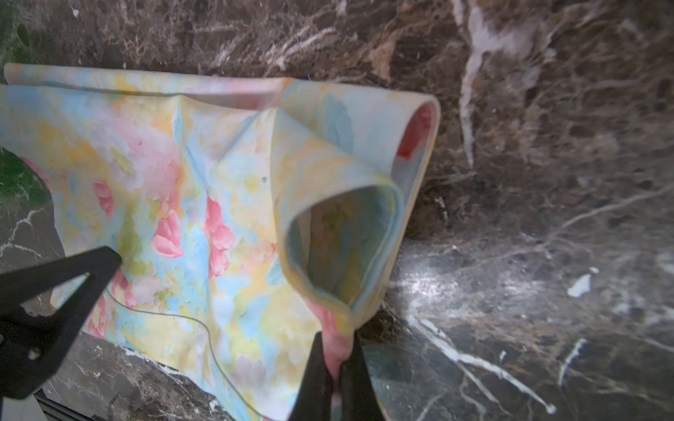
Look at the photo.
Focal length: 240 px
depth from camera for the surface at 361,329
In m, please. That's 0.151 meters.
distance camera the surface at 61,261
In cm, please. 15.4 centimeters from the camera.
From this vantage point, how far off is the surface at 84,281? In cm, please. Approximately 16.5 centimeters.
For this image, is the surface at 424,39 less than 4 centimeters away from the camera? no
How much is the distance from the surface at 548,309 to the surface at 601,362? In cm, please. It's about 3.2 centimeters.
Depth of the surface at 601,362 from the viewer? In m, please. Somewhere near 0.108 meters.
